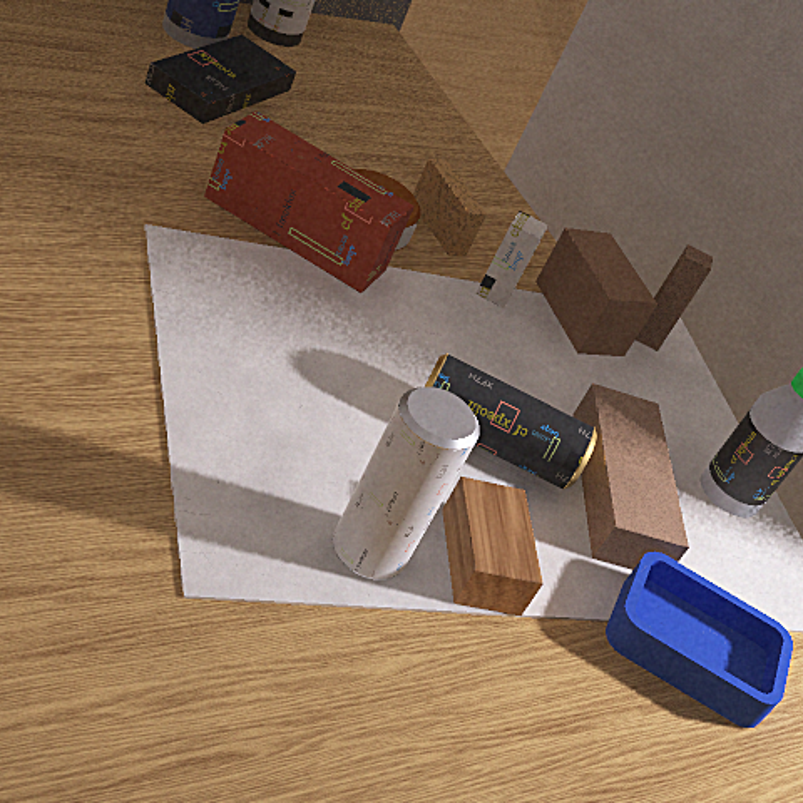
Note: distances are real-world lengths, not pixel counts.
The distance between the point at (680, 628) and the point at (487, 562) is 17 cm.
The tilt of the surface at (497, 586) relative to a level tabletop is 90 degrees.
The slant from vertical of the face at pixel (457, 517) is 1 degree.
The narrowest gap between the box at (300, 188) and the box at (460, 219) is 9 cm.
